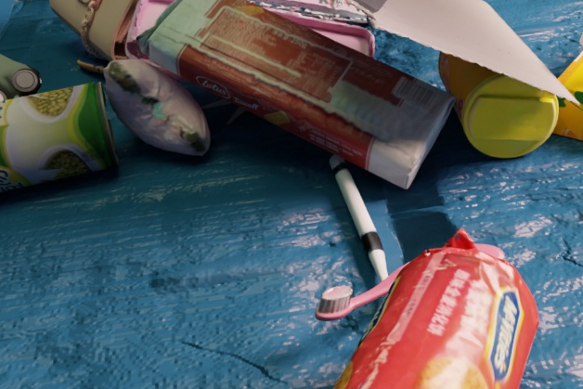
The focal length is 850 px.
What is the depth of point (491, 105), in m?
0.599
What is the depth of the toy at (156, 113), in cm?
66.5
